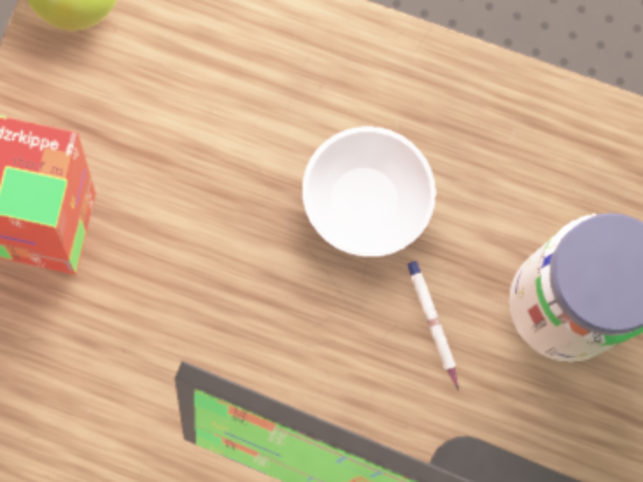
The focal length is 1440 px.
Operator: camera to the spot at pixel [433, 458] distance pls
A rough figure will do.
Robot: 102cm
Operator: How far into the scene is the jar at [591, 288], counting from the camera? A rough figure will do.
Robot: 94cm
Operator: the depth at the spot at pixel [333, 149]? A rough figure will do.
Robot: 105cm
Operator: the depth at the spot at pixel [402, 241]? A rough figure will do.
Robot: 104cm
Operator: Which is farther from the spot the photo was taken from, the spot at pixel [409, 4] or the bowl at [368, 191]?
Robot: the spot at pixel [409, 4]
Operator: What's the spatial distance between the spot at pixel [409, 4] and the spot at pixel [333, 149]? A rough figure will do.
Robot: 93cm
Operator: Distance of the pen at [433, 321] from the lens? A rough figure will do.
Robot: 105cm
